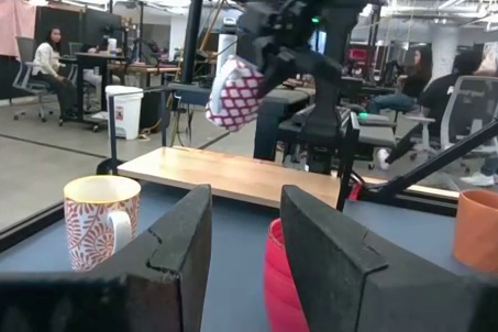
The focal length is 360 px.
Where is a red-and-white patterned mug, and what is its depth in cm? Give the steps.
Pixel: (236, 93)
Edge pixels: (224, 128), (247, 61)
Size in pixels = √((247 − 224)² + (128 − 61)²) = 71 px
Actual size ≈ 10.6 cm
Distance from the camera = focal length × actual size / size in pixels = 360 × 10.6 / 71 = 53.7 cm
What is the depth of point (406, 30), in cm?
414.1
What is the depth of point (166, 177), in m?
0.631
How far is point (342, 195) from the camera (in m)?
0.625
